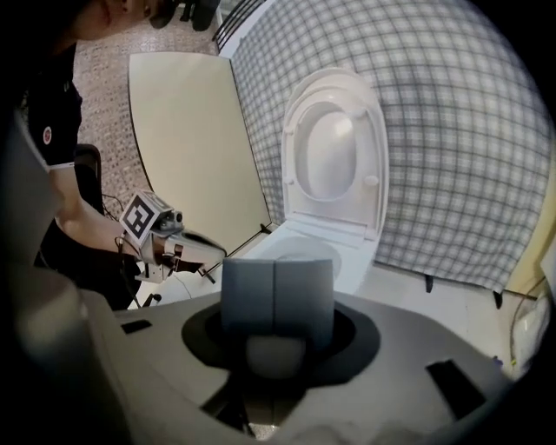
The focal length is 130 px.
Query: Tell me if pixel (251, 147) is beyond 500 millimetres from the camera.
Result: Yes
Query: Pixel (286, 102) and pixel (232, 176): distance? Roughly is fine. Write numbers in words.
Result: Seven hundred five millimetres
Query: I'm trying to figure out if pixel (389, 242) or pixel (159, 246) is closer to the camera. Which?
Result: Pixel (159, 246)
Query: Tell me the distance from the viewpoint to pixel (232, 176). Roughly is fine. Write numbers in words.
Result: One thousand sixty-eight millimetres
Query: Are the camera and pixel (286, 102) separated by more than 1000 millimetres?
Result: No
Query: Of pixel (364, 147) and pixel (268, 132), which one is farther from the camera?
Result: Pixel (268, 132)
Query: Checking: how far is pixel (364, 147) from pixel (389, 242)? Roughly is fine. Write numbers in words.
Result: Five hundred sixty-three millimetres
